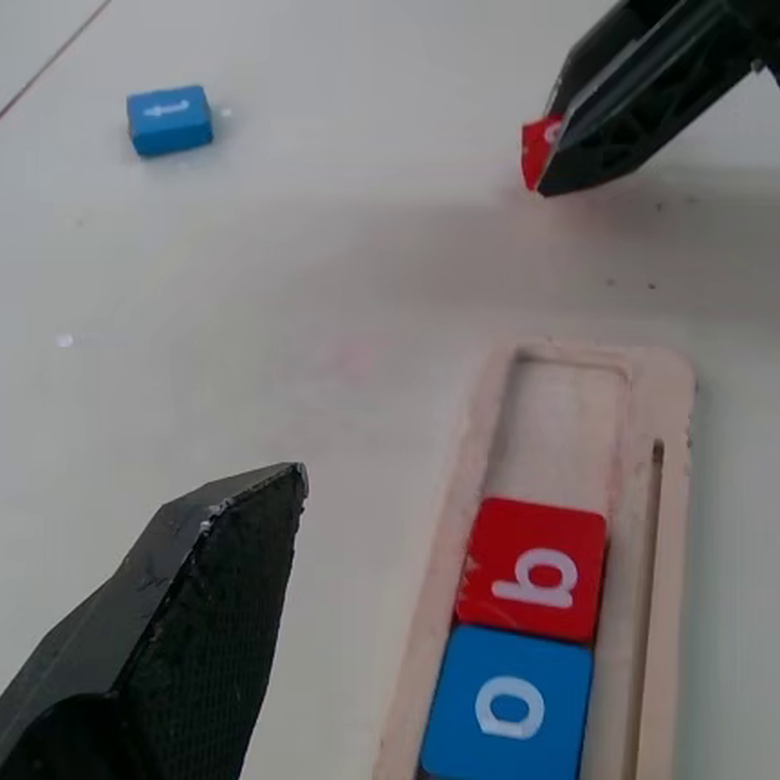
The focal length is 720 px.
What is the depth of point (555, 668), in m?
0.151
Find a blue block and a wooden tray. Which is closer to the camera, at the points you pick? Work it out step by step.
Blue block: at (510, 708), depth ≈ 14.7 cm
Wooden tray: at (573, 425), depth ≈ 19.3 cm
Depths: 14.7 < 19.3
Closer: blue block
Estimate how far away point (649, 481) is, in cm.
17.9
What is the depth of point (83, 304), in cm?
22.9
